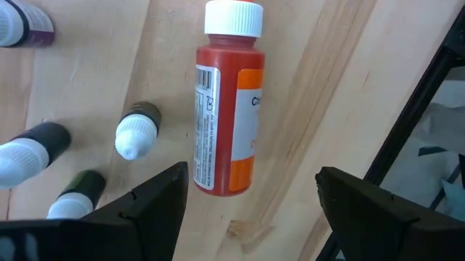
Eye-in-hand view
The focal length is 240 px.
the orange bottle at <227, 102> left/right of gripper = left
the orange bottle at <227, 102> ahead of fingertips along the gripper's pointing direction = 1.0 cm
